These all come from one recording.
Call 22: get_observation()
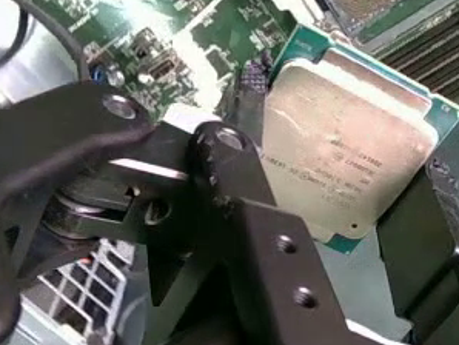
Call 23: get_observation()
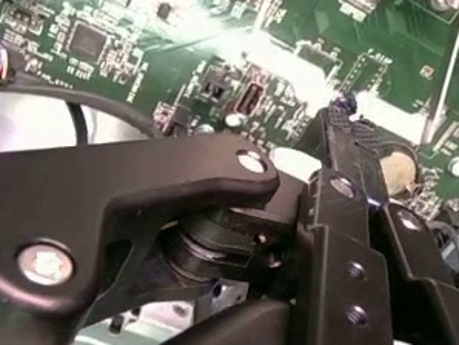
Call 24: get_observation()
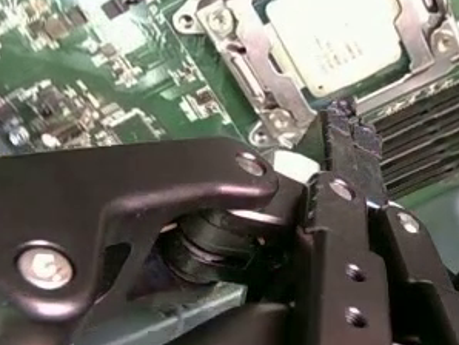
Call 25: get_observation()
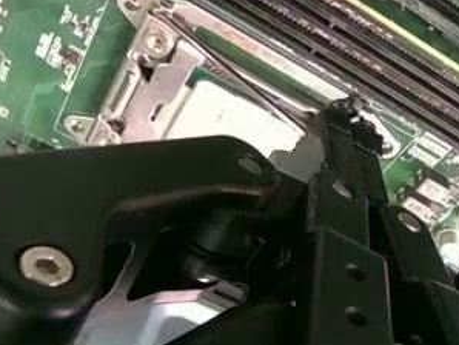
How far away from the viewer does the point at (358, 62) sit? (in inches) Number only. 7.3
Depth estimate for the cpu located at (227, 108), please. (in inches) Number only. 7.8
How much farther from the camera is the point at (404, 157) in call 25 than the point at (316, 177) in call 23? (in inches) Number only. 3.0
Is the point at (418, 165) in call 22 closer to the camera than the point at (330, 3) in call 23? yes
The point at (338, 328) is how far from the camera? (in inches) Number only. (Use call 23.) 3.1
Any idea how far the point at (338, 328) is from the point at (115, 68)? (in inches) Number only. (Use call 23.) 6.5
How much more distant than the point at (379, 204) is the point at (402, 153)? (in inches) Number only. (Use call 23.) 3.7
